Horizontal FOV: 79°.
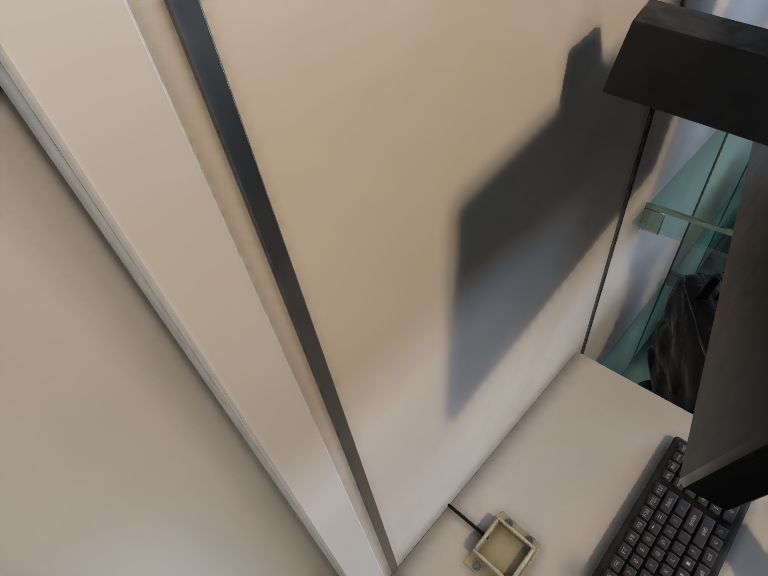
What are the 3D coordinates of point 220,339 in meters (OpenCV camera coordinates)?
(-0.093, 0.029, 0.267)

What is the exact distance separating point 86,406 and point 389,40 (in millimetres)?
295

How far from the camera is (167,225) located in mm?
214

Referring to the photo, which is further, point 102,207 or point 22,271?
point 22,271

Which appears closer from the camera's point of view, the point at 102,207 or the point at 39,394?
the point at 102,207

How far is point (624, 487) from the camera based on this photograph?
2.696ft

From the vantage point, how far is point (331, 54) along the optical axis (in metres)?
0.254

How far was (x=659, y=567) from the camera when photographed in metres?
0.719

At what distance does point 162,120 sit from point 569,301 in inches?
29.66

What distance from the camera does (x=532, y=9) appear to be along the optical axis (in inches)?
14.39

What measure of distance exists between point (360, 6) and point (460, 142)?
147 millimetres

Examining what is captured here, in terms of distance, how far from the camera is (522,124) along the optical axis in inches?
17.02

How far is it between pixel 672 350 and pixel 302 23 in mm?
1112

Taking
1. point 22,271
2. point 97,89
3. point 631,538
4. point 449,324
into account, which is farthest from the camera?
point 631,538

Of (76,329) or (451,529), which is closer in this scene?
(76,329)

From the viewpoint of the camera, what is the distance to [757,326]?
0.339 meters

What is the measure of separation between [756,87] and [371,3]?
0.306 m

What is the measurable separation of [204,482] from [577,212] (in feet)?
1.826

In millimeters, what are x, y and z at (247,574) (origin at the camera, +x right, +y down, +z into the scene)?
(-156, 328, 536)

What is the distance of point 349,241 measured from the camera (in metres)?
0.332

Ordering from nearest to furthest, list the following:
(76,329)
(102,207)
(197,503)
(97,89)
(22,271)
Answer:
1. (97,89)
2. (102,207)
3. (22,271)
4. (76,329)
5. (197,503)

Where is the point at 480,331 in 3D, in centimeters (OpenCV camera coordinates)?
(12.0, 5.4, 58.2)

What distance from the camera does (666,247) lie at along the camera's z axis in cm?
127.6
